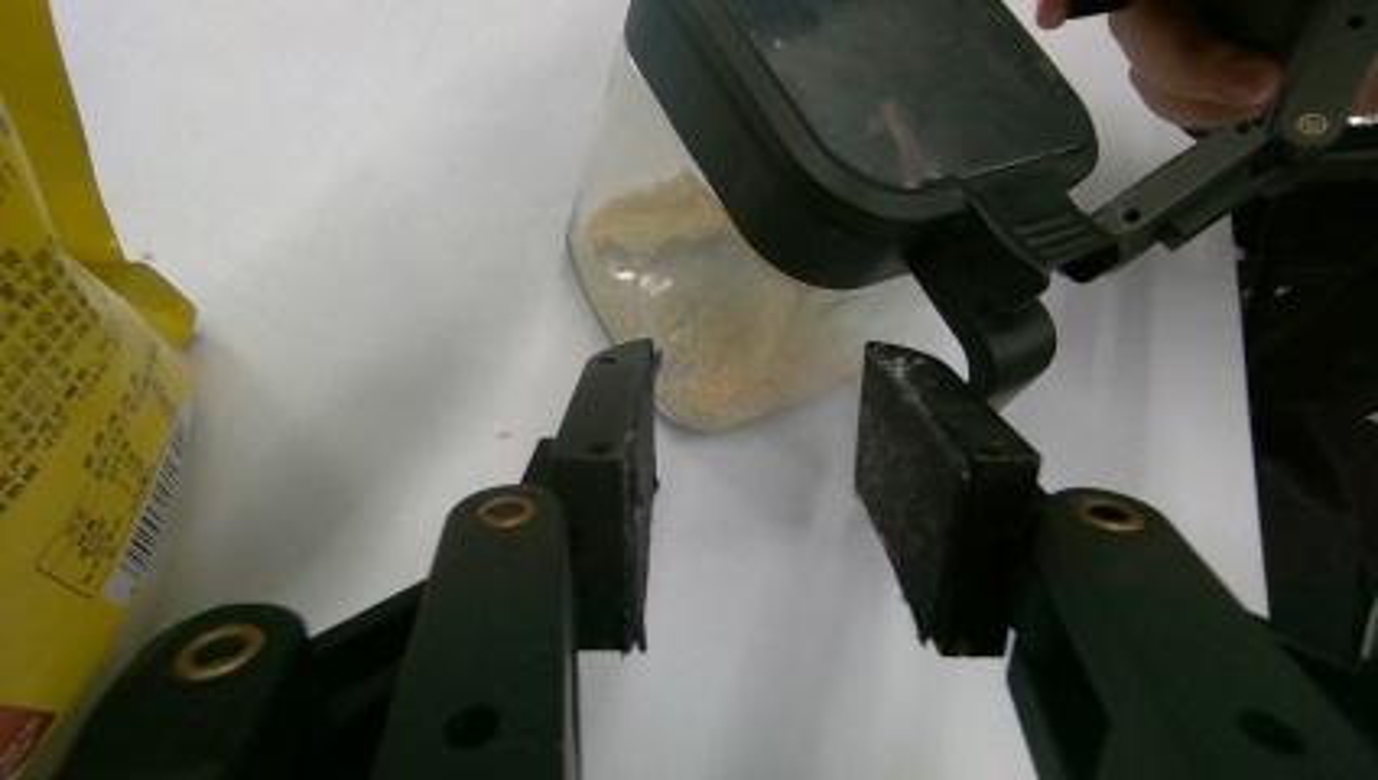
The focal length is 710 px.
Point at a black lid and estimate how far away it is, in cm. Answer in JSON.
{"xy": [843, 105], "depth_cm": 11.0}
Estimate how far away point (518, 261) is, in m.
0.184
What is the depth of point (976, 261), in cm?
11.2
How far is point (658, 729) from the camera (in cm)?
14.4
